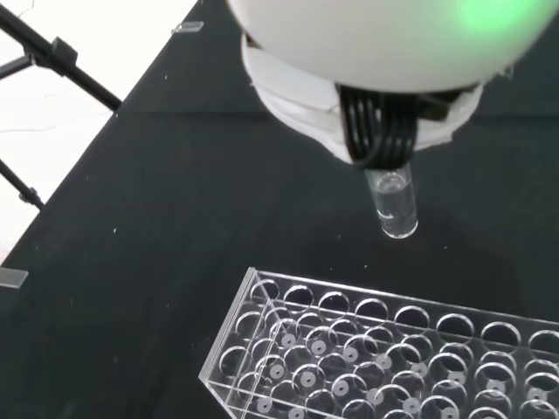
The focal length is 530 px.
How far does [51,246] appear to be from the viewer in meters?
0.533

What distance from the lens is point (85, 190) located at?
0.578 m

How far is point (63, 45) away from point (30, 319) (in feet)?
1.105

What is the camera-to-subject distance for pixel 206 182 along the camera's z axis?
0.539m

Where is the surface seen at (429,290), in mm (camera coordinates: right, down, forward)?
(110, 60, 401)

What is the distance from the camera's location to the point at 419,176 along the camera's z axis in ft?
1.564

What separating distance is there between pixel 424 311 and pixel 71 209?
39.3cm

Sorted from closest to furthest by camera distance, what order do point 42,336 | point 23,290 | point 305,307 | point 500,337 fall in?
point 500,337 → point 305,307 → point 42,336 → point 23,290

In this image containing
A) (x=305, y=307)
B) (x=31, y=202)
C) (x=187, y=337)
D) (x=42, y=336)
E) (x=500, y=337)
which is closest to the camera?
(x=500, y=337)

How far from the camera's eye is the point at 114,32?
95.28 inches

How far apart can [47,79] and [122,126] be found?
1.902 meters

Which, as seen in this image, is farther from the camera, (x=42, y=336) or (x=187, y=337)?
(x=42, y=336)

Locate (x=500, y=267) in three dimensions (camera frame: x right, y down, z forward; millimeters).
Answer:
(162, 43, 399)

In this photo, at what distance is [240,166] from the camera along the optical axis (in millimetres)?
543

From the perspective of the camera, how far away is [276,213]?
489 millimetres

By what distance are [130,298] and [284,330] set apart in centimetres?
15.8

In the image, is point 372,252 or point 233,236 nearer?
point 372,252

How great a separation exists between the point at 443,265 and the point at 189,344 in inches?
8.12

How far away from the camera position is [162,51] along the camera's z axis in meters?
0.736

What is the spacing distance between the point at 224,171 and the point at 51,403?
25.8cm

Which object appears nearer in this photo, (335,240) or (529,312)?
(529,312)

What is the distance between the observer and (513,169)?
456mm

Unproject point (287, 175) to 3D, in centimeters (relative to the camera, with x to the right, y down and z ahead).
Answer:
(0.6, -3.5, 51.8)
